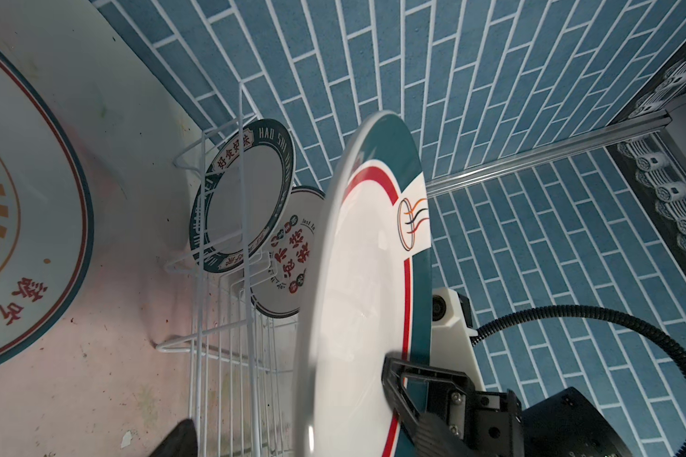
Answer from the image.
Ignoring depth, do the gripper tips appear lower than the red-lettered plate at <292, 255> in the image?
yes
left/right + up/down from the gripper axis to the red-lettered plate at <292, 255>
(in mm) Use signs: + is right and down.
[-18, 143]
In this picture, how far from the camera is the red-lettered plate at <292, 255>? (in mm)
499
